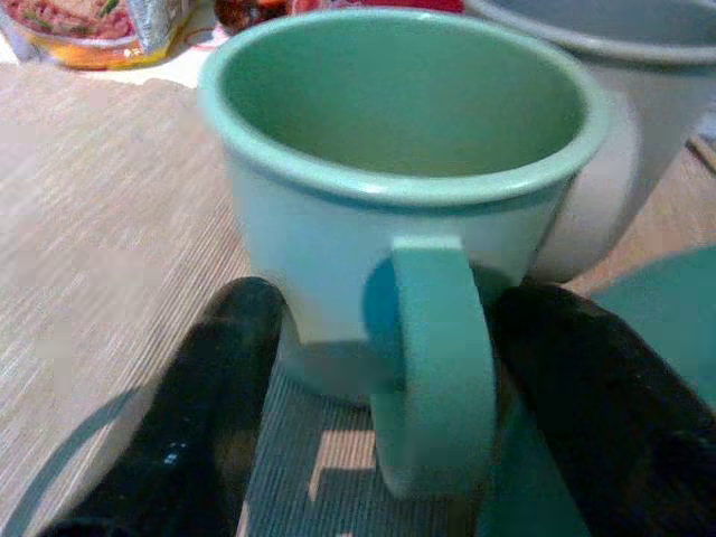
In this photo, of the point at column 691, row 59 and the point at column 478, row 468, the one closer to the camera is the point at column 478, row 468.
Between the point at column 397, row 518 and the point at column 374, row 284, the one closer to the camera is the point at column 374, row 284.
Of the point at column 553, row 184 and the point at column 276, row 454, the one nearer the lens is the point at column 553, row 184.
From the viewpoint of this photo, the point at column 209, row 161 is 20.8 centimetres away.
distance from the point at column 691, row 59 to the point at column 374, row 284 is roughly 9.4 centimetres
